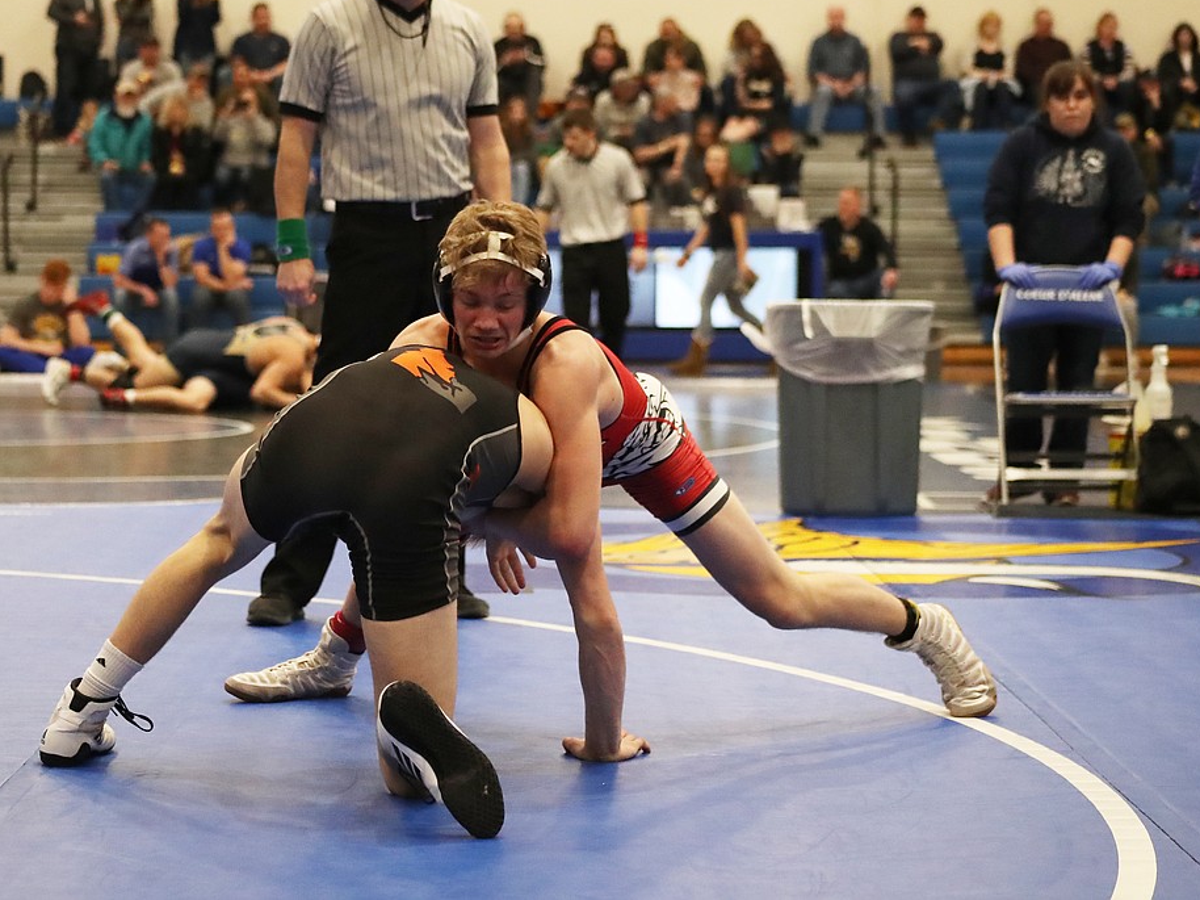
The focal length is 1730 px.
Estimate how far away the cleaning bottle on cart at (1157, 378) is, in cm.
652.0
